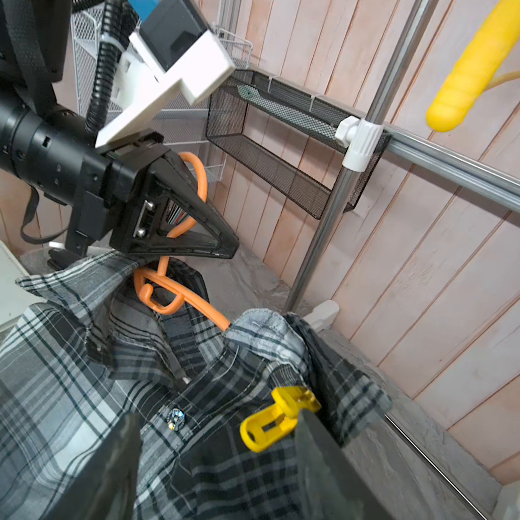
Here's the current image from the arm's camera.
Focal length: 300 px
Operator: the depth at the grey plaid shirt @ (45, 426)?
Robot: Around 223 millimeters
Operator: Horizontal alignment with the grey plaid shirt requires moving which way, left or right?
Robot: Left
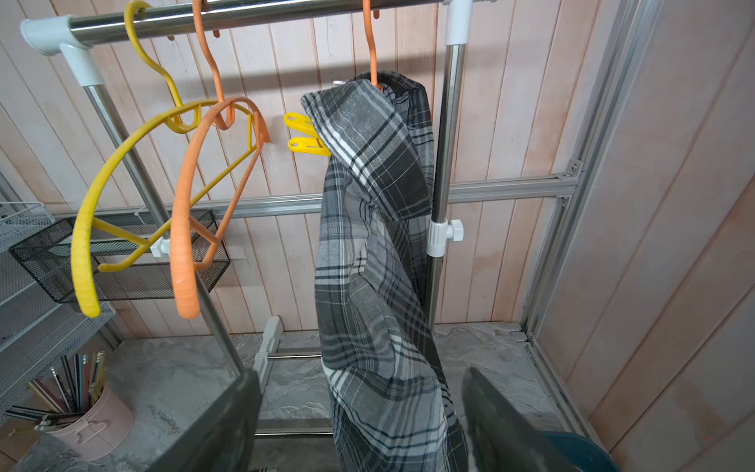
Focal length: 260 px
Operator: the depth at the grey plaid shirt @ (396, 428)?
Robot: Around 203 millimeters
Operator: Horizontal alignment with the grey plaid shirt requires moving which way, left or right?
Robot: Right
